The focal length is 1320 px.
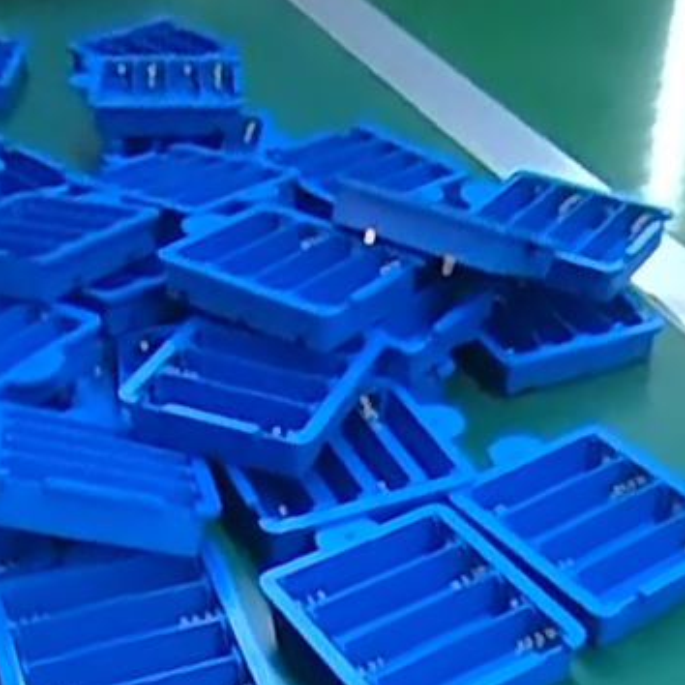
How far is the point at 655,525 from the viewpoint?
0.383 metres

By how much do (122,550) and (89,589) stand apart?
14 millimetres

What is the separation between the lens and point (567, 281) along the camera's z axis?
0.477 metres

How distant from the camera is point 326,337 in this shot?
41.2 centimetres

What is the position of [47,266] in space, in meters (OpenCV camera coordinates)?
(-0.097, -0.024, 0.446)

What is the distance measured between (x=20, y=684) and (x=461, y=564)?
0.402 feet

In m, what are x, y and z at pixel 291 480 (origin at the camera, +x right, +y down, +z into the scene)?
(-0.015, 0.041, 0.384)

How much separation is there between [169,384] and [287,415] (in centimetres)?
4.0

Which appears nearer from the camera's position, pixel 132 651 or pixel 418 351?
pixel 132 651

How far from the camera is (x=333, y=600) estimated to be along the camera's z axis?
354 mm

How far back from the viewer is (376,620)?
0.350 meters

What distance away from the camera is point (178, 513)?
1.162ft

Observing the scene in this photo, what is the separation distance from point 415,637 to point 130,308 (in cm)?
17.0

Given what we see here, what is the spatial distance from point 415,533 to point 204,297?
109 millimetres

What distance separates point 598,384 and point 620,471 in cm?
7.4

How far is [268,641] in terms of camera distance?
368 mm

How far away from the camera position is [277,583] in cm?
35.6

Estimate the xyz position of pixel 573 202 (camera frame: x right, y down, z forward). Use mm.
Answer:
(91, -54, 519)

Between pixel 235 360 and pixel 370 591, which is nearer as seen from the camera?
pixel 370 591

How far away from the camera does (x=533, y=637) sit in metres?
0.344

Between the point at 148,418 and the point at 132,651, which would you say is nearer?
the point at 132,651
